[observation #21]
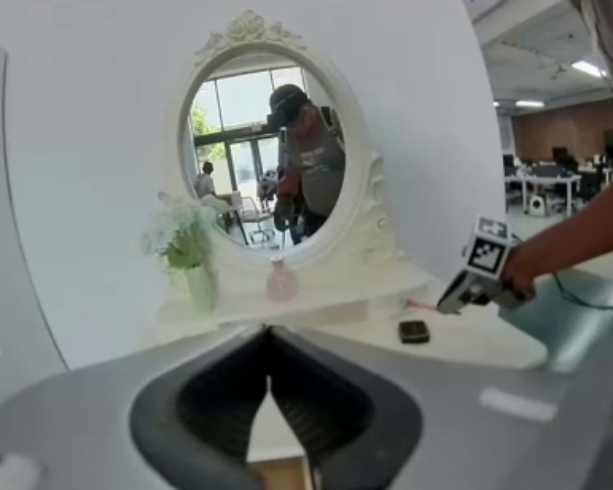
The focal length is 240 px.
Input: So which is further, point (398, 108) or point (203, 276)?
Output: point (398, 108)
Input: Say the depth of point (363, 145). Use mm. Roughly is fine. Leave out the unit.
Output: 652
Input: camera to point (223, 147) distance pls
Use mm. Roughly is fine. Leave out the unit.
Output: 602
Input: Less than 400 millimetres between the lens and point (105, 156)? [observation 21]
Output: No
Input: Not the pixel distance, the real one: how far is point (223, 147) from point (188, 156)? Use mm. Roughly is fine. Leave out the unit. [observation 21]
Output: 103
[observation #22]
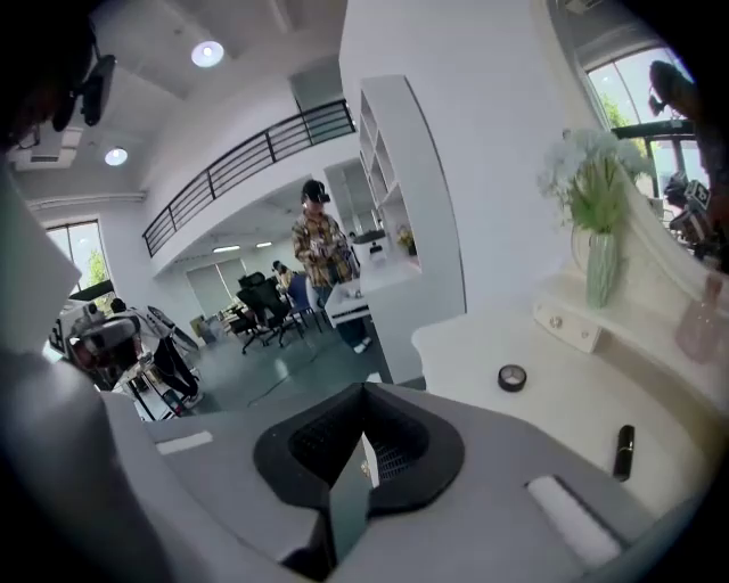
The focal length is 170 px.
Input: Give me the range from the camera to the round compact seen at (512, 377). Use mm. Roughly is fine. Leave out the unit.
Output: 224
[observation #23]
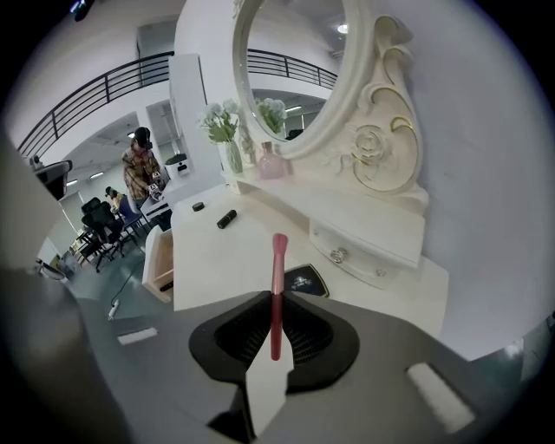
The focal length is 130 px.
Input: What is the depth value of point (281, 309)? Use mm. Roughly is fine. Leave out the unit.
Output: 100
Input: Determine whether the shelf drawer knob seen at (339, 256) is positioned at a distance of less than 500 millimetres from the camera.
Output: Yes
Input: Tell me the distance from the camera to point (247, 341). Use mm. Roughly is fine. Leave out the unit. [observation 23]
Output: 75
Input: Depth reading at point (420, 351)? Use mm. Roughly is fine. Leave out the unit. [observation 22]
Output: 408
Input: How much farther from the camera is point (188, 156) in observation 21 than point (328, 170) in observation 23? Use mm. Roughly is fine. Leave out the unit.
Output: 291
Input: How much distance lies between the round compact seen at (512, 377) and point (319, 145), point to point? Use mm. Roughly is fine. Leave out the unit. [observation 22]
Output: 3559
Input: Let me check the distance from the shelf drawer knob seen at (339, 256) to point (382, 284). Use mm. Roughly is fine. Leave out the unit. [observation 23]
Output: 85
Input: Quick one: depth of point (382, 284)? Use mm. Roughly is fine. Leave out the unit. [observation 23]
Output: 163
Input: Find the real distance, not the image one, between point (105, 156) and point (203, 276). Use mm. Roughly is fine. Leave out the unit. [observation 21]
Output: 502
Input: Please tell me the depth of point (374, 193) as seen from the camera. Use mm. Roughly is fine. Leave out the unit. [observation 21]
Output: 687
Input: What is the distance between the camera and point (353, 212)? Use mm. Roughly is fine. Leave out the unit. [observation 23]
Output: 200
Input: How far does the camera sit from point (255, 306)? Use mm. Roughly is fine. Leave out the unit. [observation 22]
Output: 2212
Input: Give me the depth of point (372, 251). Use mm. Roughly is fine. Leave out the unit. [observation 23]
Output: 141
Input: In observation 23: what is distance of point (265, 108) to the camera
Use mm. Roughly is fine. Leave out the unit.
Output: 449
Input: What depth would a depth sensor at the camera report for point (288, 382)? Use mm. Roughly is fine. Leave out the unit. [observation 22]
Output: 1655
